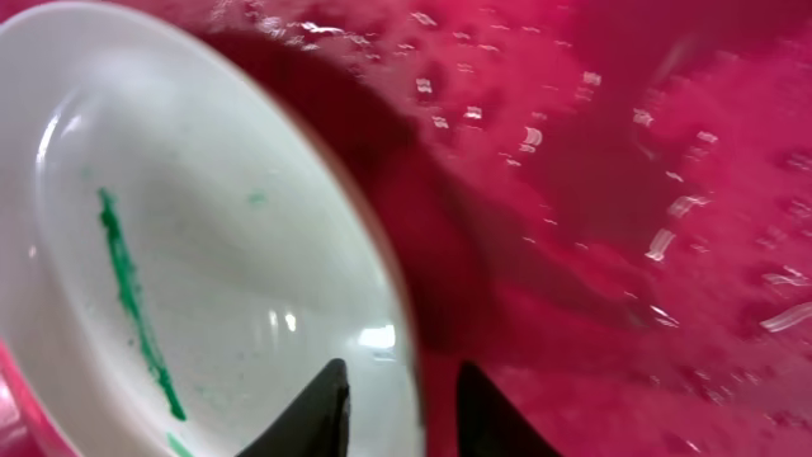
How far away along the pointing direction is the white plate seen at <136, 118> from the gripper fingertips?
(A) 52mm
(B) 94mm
A
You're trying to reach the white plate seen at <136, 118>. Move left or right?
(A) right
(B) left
B
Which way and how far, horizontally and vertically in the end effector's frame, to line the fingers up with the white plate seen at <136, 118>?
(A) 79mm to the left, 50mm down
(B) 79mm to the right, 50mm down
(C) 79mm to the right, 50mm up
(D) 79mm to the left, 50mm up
D
